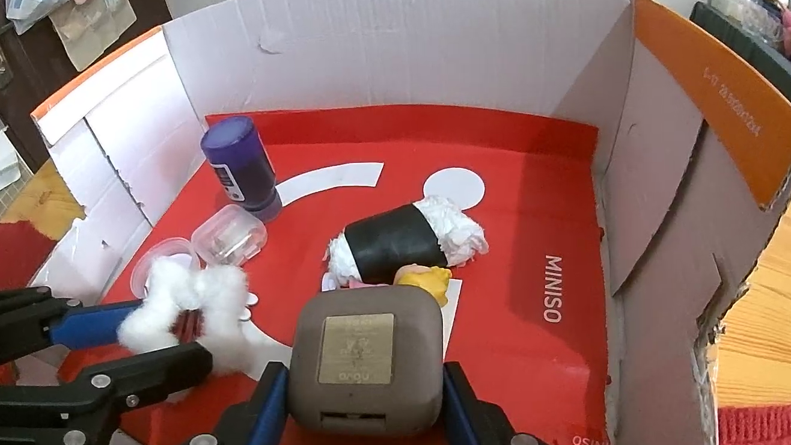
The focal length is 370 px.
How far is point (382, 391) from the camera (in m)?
0.10
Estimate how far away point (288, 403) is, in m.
0.11
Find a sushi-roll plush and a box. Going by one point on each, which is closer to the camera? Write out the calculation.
Sushi-roll plush: pixel (428, 231), depth: about 14.8 cm
Box: pixel (642, 163), depth: about 11.8 cm
Compare the depths: 11.8 < 14.8
Closer to the camera: box
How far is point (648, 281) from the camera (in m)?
0.11
